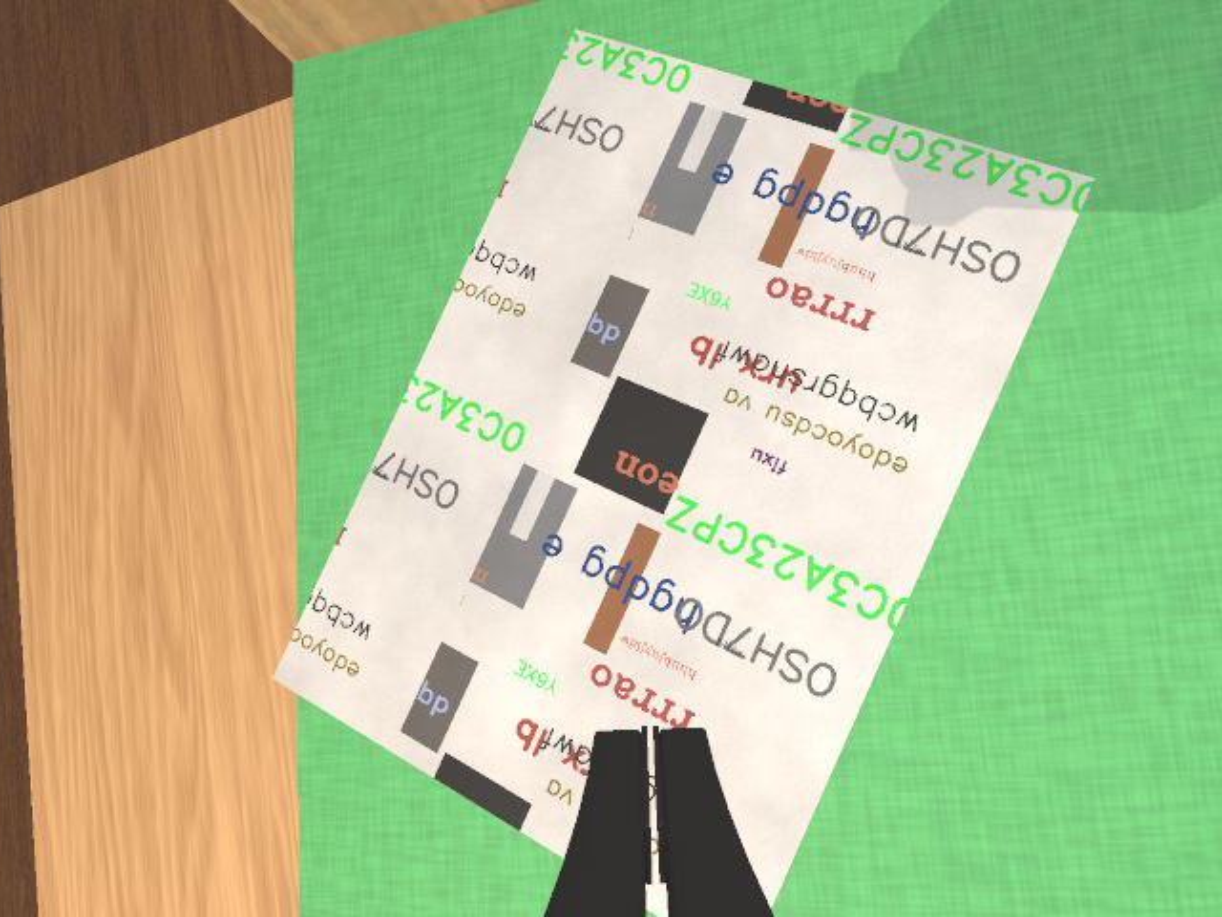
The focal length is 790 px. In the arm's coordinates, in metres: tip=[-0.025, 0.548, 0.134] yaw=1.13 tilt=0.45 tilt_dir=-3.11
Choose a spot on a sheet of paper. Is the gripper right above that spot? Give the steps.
Sheet of paper: pixel (678, 442)
Going straight down, the gripper lands at: (757, 637)
Gap right in the image ≈ -0.025 m
Gap up in the image ≈ 0.072 m
Image right, in the arm's axes = (cos(yaw), sin(yaw)) = (cos(1.13), sin(1.13)) = (0.427, 0.904)
Image up, in the arm's axes = (-sin(yaw), cos(yaw)) = (-0.904, 0.427)
Move = gap right × image right + gap up × image up = -0.025 × (0.427, 0.904) + 0.072 × (-0.904, 0.427) = (-0.076, 0.008) m
Goal = tip + move = (-0.025, 0.548) + (-0.076, 0.008) = (-0.101, 0.556) m
Length of the move = √((-0.076)² + 0.008²) = 0.076 m
Lined up (within 0.02 m)? 0.076 ≥ 0.02, so no
